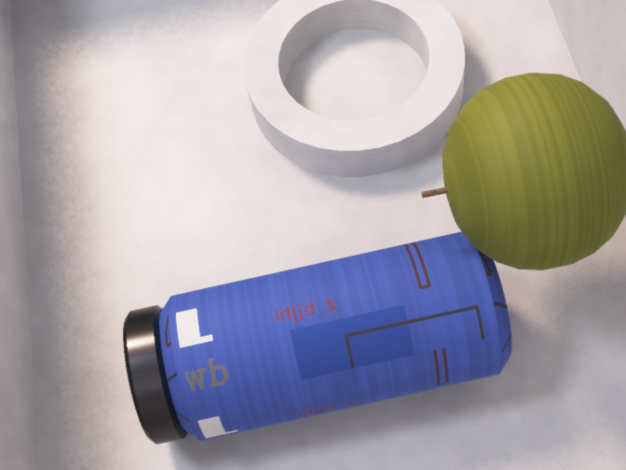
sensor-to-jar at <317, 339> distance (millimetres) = 393
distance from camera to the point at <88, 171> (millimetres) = 513
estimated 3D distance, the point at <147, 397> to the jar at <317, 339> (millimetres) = 71
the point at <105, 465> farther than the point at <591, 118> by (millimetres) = 77
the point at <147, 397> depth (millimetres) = 395
